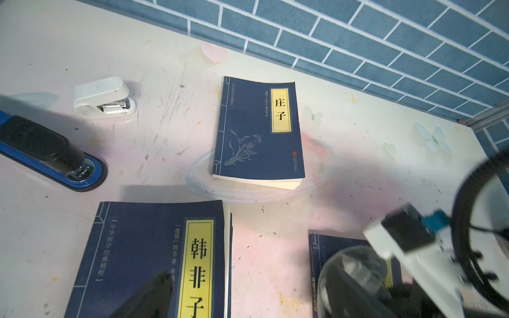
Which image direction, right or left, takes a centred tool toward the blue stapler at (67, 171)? left
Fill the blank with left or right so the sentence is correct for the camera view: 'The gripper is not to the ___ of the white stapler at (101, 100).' left
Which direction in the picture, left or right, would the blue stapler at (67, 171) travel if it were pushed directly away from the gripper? left
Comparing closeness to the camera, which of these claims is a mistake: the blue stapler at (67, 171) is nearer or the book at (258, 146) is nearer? the book is nearer
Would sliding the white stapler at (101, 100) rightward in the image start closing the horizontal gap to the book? yes
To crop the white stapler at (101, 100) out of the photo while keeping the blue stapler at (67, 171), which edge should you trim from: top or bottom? top
